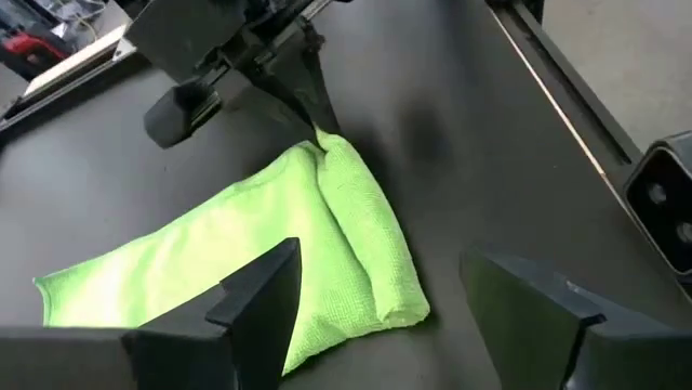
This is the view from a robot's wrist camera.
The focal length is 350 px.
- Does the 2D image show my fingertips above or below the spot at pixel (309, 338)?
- In the 2D image, the fingertips are above the spot at pixel (309, 338).
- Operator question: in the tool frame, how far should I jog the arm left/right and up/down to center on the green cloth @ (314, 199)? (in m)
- The sideways and vertical offset from the gripper's axis to the green cloth @ (314, 199) is 0.03 m left and 0.03 m down.
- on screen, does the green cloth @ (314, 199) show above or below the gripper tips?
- In the shot, the green cloth @ (314, 199) is above the gripper tips.
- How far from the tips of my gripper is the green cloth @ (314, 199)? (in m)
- From the end effector fingertips to the green cloth @ (314, 199) it is 0.14 m.
